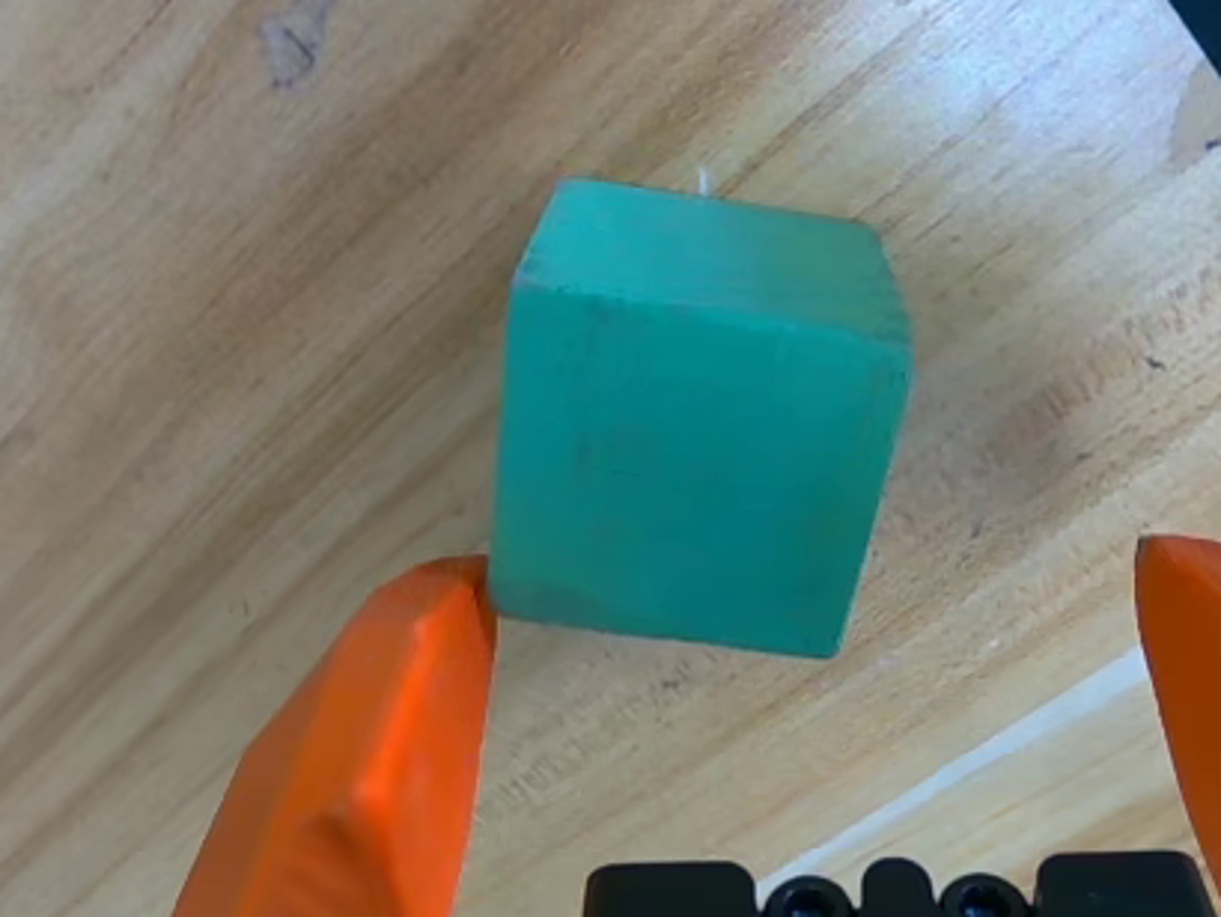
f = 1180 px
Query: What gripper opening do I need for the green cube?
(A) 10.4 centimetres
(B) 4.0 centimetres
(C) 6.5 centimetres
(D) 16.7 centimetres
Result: (B) 4.0 centimetres
